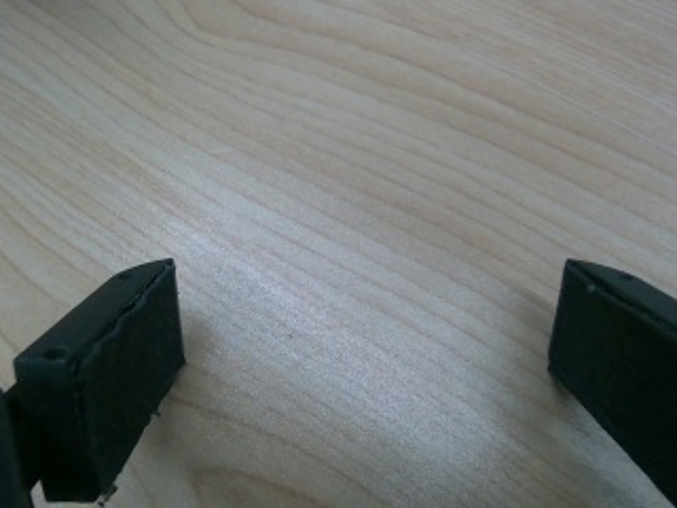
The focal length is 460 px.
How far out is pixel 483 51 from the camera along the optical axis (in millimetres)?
139

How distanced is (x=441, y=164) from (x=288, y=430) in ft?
0.250

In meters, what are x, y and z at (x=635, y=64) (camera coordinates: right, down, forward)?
(0.089, -0.057, 0.139)

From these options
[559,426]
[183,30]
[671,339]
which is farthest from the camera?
[183,30]

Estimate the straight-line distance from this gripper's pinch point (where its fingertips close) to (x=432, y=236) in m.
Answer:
0.020

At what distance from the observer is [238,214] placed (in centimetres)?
11.4

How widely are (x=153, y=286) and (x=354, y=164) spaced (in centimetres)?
6.4

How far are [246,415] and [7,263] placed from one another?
0.068 metres

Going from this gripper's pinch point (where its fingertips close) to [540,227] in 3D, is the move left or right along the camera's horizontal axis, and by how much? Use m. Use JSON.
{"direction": "right", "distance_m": 0.044}

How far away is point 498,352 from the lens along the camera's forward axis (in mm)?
104

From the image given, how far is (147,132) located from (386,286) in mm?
78

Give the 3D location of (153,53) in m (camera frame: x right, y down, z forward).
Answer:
(-0.056, -0.060, 0.136)

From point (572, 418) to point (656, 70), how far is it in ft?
0.353

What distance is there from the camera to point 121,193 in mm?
118

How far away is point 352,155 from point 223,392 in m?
0.067

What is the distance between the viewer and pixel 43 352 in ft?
0.191

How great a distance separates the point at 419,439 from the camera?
0.097 metres

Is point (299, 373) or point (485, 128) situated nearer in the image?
point (299, 373)

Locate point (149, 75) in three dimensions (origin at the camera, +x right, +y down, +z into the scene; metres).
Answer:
(-0.056, -0.053, 0.134)

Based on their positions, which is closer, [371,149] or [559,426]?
[559,426]

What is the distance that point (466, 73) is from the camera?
13.6 centimetres

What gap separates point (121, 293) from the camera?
0.240 feet

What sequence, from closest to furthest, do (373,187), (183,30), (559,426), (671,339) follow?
(671,339)
(559,426)
(373,187)
(183,30)

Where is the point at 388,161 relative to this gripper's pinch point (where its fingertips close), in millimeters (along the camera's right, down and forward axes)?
(7, -31, 10)

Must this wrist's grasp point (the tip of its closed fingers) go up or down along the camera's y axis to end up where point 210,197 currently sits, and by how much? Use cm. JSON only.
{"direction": "up", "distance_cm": 2.1}

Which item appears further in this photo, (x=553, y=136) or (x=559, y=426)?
(x=553, y=136)

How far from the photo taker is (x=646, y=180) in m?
0.122
